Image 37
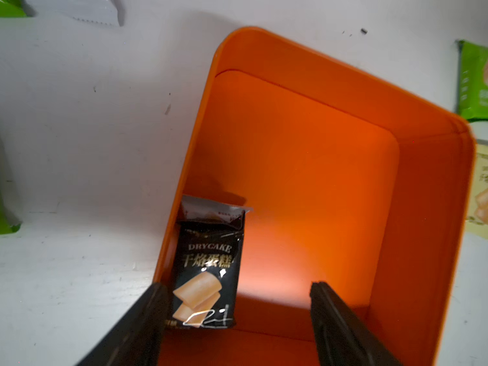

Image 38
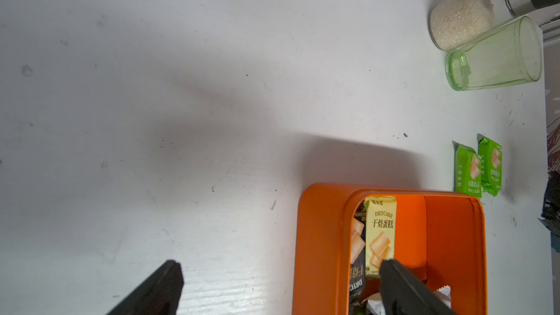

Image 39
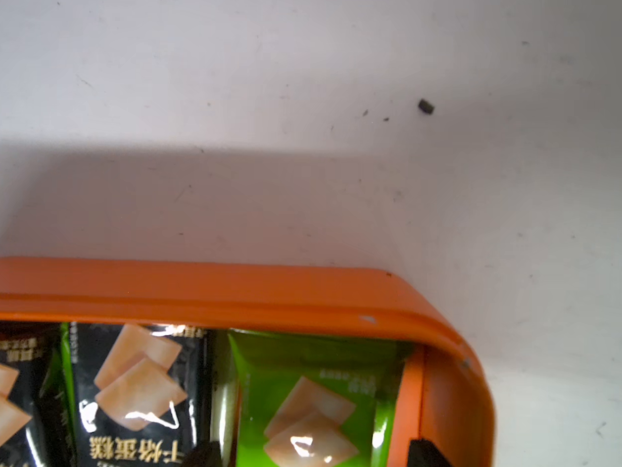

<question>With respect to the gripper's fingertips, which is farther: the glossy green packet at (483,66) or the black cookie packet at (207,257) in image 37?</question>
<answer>the glossy green packet</answer>
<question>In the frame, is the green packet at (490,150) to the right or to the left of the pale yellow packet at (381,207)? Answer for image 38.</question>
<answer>right</answer>
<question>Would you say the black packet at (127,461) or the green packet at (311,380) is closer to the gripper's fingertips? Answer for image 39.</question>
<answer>the green packet</answer>
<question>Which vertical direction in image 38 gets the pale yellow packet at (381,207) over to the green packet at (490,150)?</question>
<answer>up</answer>
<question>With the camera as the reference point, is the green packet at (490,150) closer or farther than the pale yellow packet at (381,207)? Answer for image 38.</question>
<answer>farther</answer>
